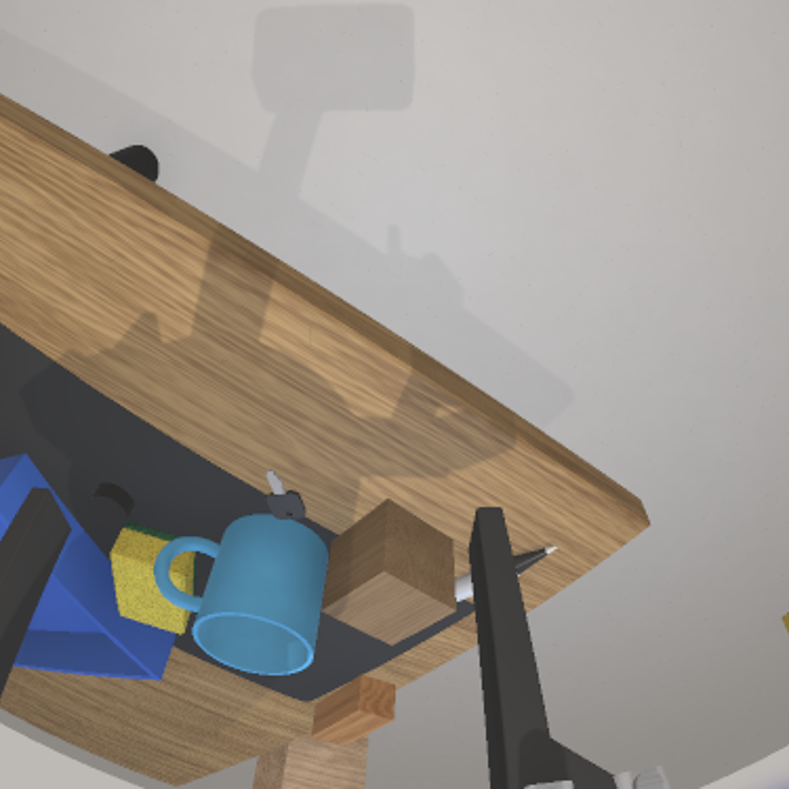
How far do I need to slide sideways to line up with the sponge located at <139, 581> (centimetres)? 14.5 centimetres left
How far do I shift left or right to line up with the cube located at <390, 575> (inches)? 1.3 inches right
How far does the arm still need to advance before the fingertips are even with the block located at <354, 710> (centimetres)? 10.9 centimetres
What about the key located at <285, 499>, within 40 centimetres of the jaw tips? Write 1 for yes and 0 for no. 1
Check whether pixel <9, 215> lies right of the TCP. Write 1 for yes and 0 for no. 0
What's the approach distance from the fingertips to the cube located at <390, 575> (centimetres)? 10.2 centimetres
